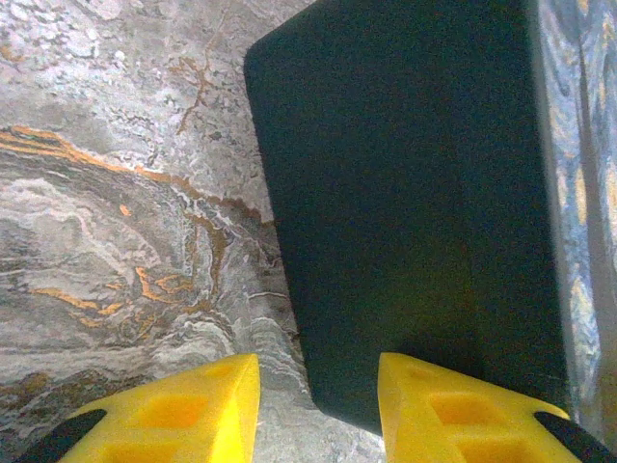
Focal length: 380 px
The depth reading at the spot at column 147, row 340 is 0.088 m.
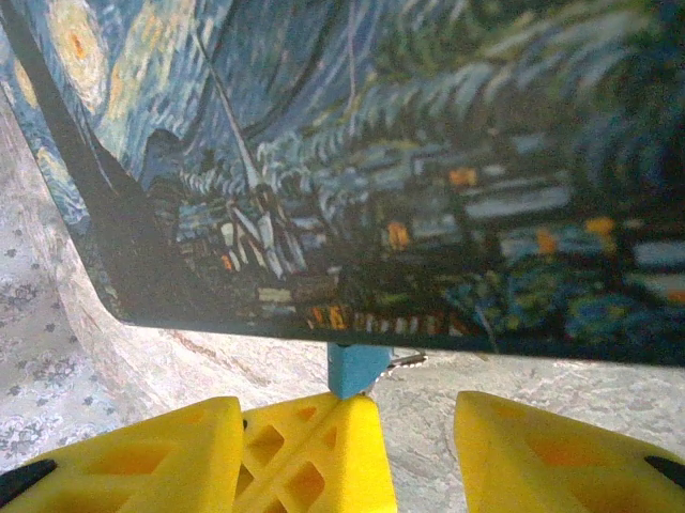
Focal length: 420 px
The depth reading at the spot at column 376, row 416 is 0.134 m.
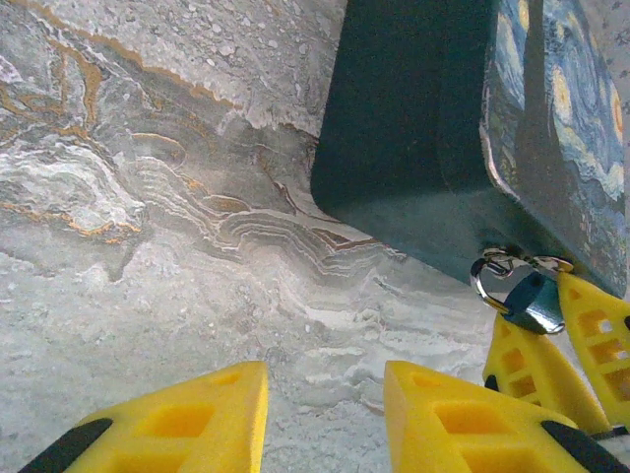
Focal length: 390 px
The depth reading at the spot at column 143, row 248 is 0.113 m.
